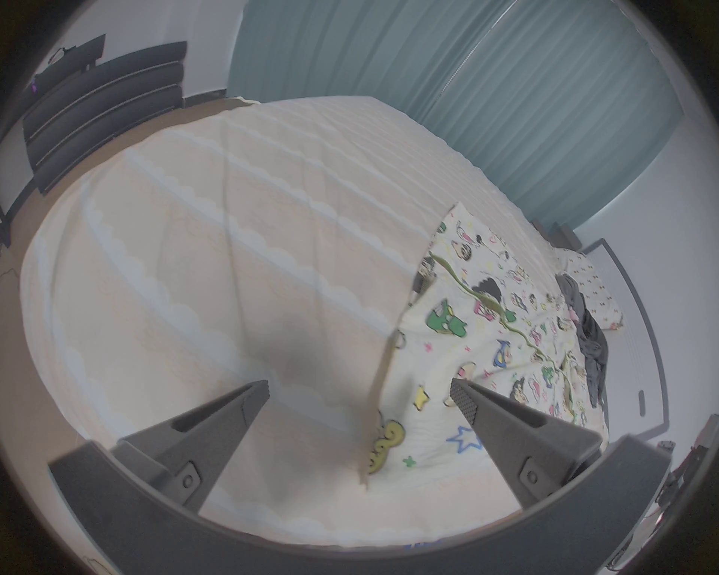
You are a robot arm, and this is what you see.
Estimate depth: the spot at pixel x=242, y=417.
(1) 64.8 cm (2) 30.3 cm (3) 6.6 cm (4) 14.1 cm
3
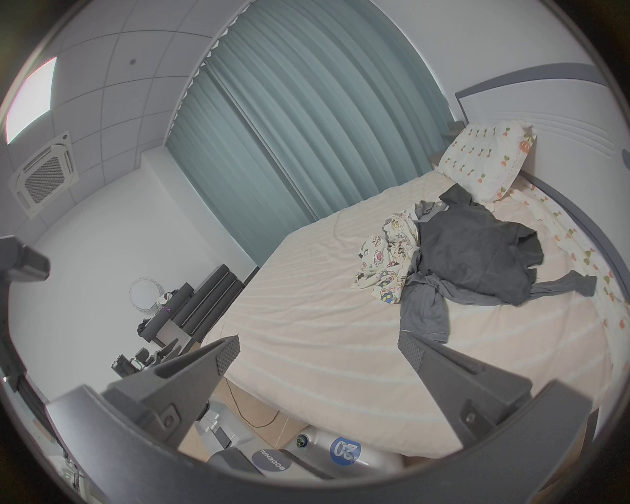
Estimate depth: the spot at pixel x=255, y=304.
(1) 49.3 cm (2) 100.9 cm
2
